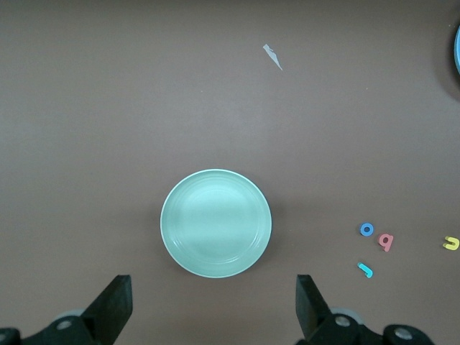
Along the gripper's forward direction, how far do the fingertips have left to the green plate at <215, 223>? 0.348 m
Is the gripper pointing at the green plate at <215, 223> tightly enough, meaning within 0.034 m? No
